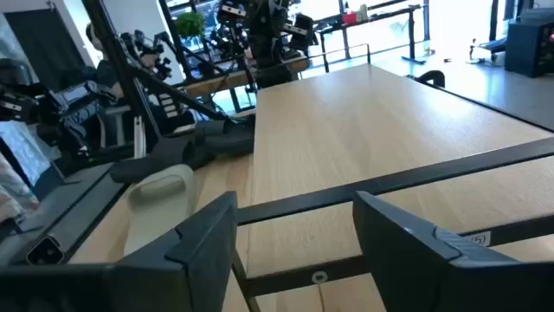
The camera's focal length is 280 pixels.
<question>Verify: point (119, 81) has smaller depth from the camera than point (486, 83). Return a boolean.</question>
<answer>True</answer>
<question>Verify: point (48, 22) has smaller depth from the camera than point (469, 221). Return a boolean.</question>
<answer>False</answer>
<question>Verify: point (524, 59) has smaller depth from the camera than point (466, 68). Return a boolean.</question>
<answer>True</answer>
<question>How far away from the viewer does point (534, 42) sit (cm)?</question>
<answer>The z-distance from the camera to point (534, 42) is 290 centimeters.</answer>
